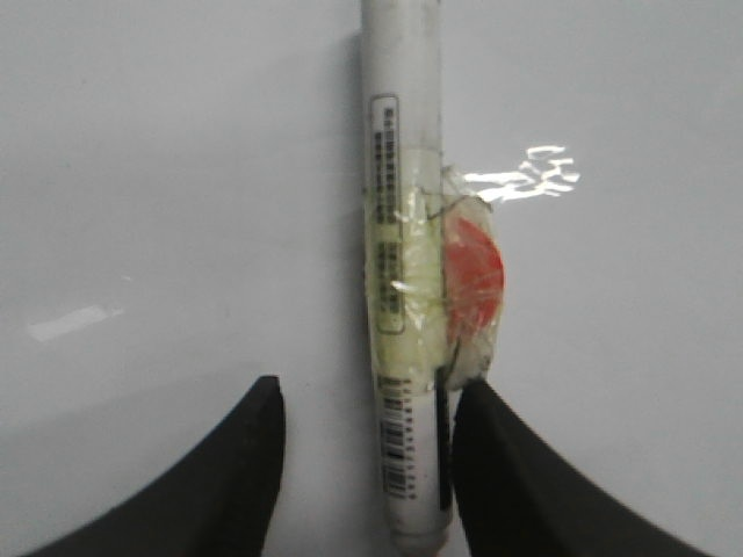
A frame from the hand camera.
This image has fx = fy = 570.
From the end effector fingertips to the white marker at (401, 28) it is 7 cm.
